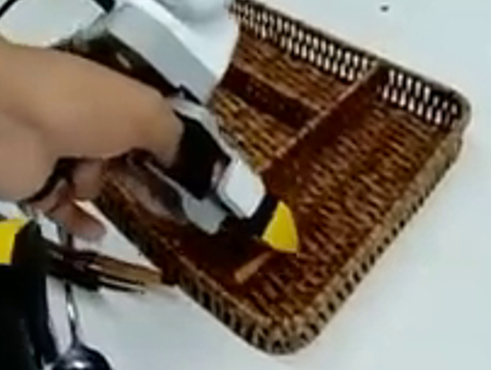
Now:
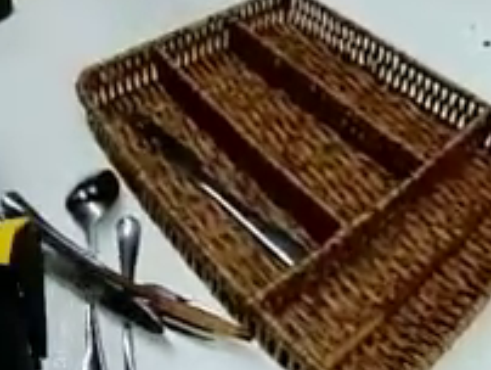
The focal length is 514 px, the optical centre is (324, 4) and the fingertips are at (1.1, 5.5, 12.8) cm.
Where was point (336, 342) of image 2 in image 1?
[255, 283]
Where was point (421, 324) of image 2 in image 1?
[332, 262]
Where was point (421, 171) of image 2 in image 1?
[317, 121]
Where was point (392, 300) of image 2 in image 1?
[304, 242]
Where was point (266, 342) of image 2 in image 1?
[189, 286]
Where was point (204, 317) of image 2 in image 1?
[132, 270]
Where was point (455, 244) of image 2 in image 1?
[360, 188]
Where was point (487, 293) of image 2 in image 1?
[392, 227]
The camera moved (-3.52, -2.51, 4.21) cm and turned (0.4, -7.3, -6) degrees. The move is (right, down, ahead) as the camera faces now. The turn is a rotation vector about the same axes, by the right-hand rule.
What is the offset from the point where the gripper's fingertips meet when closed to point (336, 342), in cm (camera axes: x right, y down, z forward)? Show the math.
In image 1: (255, 283)
Lens distortion: too large to triangulate
Depth: about 27.7 cm
Right of the camera: about 0.8 cm
Down from the camera: about 21.6 cm
Offset = (right, down, depth) - fingertips = (0.8, 21.6, 27.7) - (1.1, 5.5, 12.8) = (-0.3, 16.1, 14.9) cm
Is that point where the fingertips would close? no
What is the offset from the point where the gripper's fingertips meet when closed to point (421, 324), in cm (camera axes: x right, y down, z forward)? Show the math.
In image 1: (332, 262)
Lens distortion: too large to triangulate
Depth: about 28.6 cm
Right of the camera: about 6.4 cm
Down from the camera: about 21.1 cm
Offset = (right, down, depth) - fingertips = (6.4, 21.1, 28.6) - (1.1, 5.5, 12.8) = (5.3, 15.6, 15.8) cm
Is that point where the fingertips would close? no
